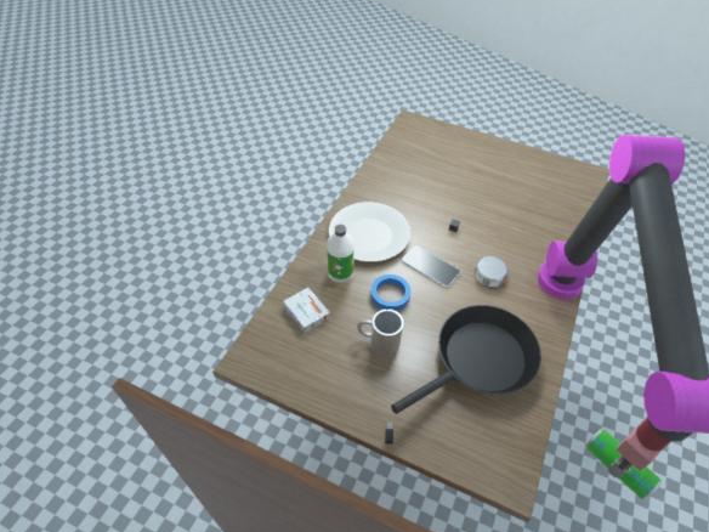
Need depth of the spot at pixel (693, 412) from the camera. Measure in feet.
approximately 2.5 ft
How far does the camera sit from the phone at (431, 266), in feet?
approximately 4.6 ft
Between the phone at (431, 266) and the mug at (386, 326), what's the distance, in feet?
approximately 0.8 ft
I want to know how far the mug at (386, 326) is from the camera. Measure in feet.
approximately 4.1 ft
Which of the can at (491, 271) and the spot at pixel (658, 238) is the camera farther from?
the can at (491, 271)
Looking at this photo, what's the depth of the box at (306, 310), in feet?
approximately 4.2 ft
